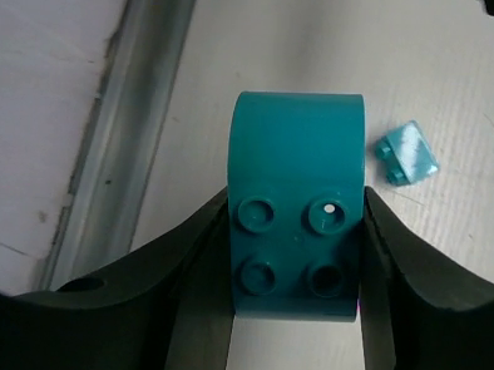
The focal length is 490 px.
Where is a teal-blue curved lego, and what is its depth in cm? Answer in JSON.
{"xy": [297, 144], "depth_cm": 11.4}
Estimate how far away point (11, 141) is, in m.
0.284
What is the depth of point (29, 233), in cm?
27.8
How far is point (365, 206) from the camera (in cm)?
12.4
